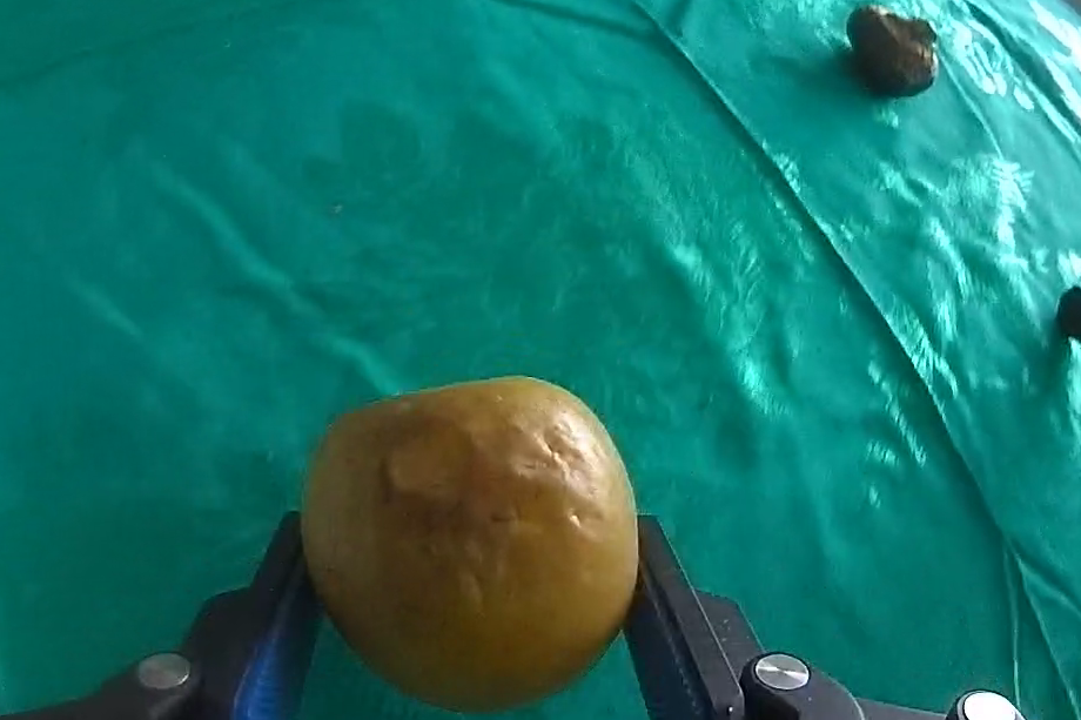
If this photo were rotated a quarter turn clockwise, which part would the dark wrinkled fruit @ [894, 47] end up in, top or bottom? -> bottom
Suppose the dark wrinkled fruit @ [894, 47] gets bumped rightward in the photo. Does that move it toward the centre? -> no
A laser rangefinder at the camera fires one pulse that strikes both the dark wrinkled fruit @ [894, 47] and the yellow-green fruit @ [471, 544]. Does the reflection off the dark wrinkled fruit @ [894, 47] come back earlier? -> no
